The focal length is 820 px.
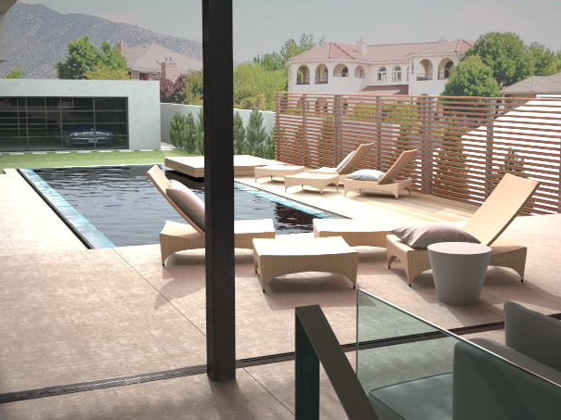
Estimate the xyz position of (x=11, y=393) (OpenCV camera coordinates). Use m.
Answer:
(-1.35, 0.92, 4.28)

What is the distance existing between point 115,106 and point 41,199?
2010 centimetres

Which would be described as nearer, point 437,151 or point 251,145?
point 437,151

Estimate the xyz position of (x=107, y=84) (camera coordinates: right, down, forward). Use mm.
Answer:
(-6804, -4959, 32973)

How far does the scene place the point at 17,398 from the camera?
166 inches

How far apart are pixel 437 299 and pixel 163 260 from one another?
2.53 meters

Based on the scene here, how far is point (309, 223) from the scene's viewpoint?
11358 millimetres

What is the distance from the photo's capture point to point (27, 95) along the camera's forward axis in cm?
3194

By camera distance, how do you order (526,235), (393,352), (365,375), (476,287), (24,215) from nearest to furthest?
1. (393,352)
2. (365,375)
3. (476,287)
4. (526,235)
5. (24,215)

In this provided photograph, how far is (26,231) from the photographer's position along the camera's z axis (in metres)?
10.8

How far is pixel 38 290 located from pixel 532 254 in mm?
4431

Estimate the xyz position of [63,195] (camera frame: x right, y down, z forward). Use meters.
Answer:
(-3.70, -0.26, 14.43)

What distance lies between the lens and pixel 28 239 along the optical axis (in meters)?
10.3

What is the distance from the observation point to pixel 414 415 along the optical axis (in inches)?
81.7

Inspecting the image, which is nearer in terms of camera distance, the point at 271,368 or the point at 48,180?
the point at 271,368

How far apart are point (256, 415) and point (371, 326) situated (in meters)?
1.83

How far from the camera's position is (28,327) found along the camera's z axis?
5506mm

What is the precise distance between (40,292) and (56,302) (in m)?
0.37

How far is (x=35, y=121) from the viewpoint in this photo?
106 ft

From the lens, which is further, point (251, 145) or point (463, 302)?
point (251, 145)

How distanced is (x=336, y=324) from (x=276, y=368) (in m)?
1.00

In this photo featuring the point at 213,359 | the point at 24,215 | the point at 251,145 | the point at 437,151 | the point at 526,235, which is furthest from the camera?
the point at 251,145

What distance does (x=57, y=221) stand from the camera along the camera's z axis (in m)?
11.6
